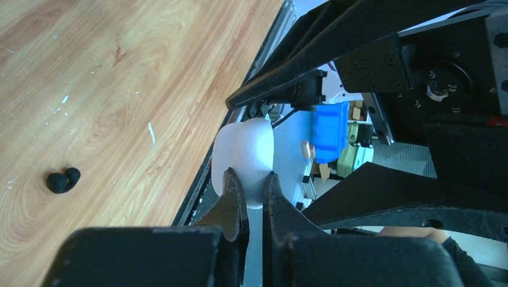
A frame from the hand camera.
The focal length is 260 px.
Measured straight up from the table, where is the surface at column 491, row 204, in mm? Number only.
318
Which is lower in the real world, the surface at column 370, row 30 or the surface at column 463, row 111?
surface at column 370, row 30
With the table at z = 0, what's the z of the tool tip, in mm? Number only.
202
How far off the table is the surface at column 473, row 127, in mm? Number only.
305
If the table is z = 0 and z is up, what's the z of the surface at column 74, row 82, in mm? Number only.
0
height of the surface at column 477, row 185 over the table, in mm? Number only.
314
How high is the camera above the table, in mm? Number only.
267
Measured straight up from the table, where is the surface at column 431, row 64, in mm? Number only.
286
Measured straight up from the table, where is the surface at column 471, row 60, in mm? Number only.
300
